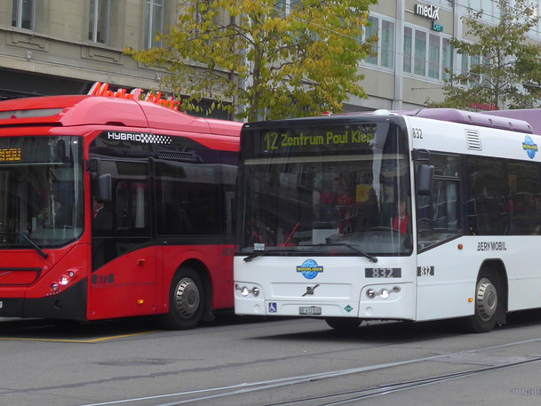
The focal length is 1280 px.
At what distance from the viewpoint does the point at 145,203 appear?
1699cm

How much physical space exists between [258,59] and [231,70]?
92 centimetres

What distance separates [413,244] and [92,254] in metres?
3.99

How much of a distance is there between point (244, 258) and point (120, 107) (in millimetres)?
2602

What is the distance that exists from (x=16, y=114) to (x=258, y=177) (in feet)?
10.5

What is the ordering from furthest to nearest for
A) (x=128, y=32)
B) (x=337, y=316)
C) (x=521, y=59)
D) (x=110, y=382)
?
1. (x=521, y=59)
2. (x=128, y=32)
3. (x=337, y=316)
4. (x=110, y=382)

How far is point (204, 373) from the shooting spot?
40.0ft

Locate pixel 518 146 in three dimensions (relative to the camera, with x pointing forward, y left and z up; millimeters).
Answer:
(18144, -3544, 810)

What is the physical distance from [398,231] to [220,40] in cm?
1124

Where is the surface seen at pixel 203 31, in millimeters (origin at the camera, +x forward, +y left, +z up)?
(25386, 1322, 3401)

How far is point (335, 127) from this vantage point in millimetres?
15636

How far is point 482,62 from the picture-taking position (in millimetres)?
42030

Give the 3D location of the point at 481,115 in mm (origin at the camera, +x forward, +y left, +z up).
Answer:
(18093, -3012, 1252)

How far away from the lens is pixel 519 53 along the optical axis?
122ft

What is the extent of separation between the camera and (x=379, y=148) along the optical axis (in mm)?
15336

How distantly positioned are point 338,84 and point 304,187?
34.4 feet

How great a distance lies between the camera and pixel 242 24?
83.7ft

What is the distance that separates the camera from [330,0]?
82.5 ft

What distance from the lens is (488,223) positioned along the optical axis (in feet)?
56.0

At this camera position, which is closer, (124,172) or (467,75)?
(124,172)

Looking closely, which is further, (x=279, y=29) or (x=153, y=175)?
(x=279, y=29)

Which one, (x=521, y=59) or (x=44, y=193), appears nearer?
(x=44, y=193)

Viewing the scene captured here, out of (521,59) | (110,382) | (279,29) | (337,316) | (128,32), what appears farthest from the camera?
(521,59)
